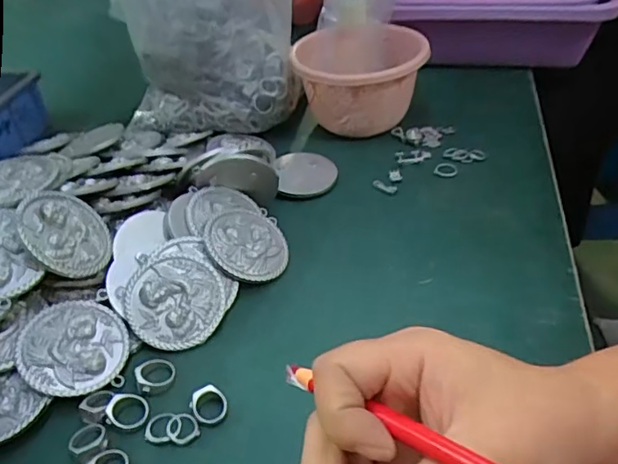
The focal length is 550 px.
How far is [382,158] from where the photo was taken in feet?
1.925

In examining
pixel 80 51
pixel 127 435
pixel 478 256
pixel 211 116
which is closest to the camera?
pixel 127 435

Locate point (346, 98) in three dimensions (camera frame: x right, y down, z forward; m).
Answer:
(0.039, -0.141, 0.585)

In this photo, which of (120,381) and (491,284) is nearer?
(120,381)

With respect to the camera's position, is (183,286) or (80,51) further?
(80,51)

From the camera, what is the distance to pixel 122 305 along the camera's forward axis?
422 mm

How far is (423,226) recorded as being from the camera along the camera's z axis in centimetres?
50.6

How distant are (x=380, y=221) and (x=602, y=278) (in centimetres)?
100.2

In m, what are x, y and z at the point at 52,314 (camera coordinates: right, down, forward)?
(-0.189, 0.061, 0.407)

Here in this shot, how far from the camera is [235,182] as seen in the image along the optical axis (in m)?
0.511

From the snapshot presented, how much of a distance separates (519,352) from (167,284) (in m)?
0.261

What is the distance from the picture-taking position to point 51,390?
0.375 m

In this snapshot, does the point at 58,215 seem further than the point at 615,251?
No

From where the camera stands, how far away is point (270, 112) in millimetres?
607

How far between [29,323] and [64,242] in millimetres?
64

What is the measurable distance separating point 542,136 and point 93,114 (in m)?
0.571

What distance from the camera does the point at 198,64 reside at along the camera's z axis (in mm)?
589

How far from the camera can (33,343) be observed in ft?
1.275

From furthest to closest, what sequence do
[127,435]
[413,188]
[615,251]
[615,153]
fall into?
[615,251] → [615,153] → [413,188] → [127,435]

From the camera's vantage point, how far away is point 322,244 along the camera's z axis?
1.633ft

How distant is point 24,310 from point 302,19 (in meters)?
0.678

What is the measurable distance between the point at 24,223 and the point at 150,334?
12.1 cm

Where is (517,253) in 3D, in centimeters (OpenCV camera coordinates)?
(17.6, 1.8, 46.8)
